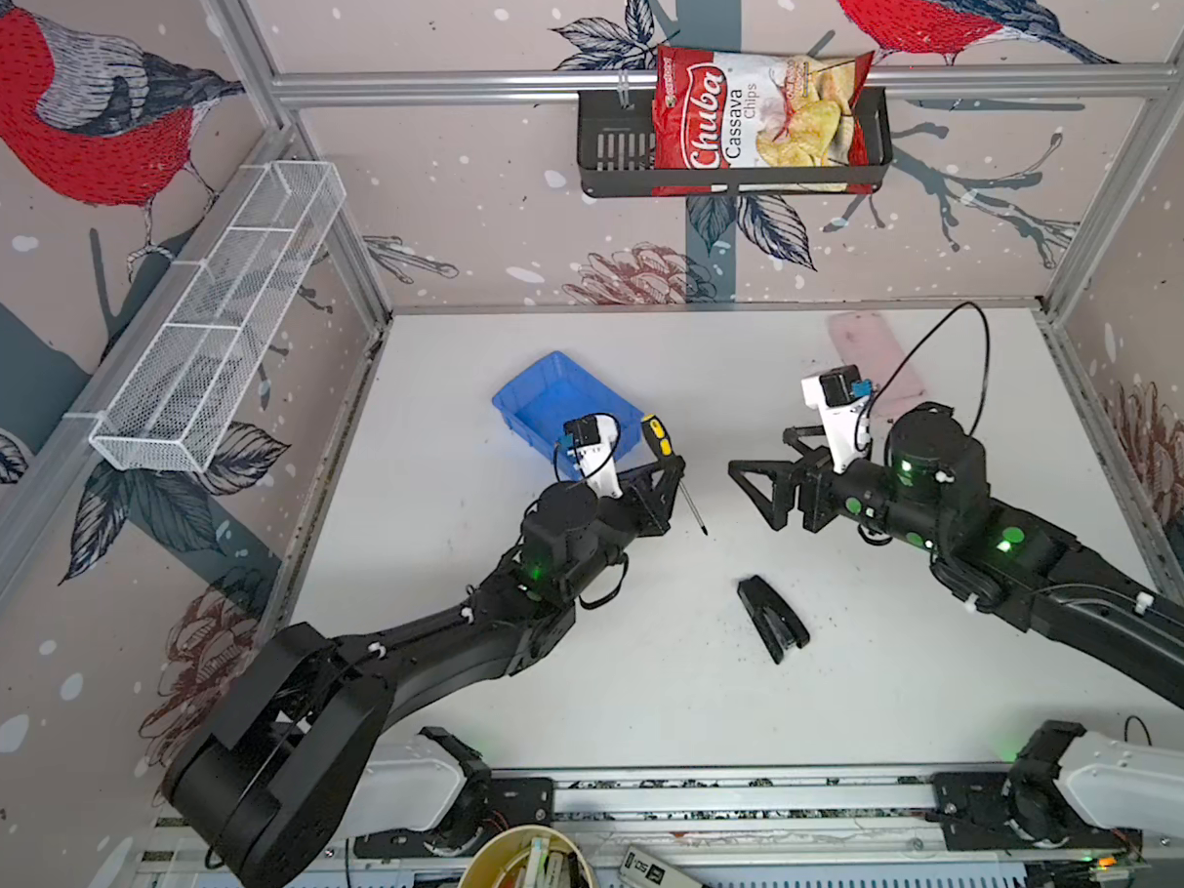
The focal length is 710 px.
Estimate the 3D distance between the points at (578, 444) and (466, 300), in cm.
62.4
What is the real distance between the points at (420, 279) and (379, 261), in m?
0.071
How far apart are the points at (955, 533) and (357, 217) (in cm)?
99.4
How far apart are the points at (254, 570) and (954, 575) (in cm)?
86.6
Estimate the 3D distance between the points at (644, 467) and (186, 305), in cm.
51.8
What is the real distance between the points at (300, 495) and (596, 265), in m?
0.578
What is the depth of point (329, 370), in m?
1.168
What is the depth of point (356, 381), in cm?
120.7
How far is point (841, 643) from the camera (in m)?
0.867
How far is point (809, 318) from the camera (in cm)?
122.9
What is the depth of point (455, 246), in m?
1.180
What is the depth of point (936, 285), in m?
1.257
